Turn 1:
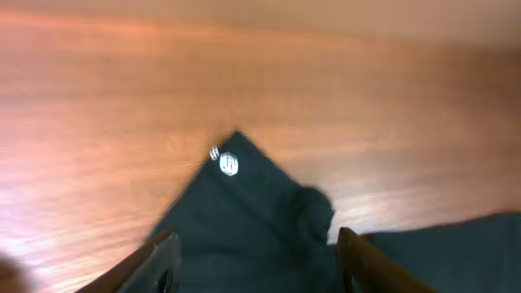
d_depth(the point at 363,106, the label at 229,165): 0.091 meters
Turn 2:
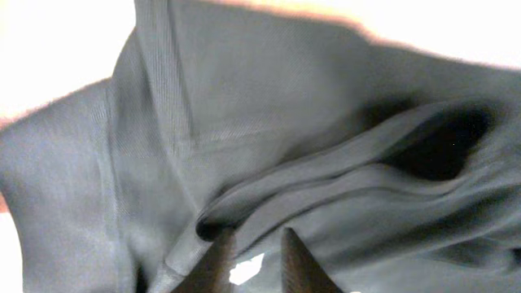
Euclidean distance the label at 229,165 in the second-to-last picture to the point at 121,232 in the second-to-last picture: 0.112 meters
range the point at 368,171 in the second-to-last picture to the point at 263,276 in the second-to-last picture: 0.180 meters
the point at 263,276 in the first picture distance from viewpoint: 0.248 meters
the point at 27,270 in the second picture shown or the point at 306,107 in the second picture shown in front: The point at 306,107 in the second picture shown
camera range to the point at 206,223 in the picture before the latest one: 0.247 meters
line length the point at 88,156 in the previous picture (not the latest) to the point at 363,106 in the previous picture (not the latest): 0.326 meters
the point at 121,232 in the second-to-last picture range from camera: 0.222 meters
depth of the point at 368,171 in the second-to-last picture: 0.329 meters
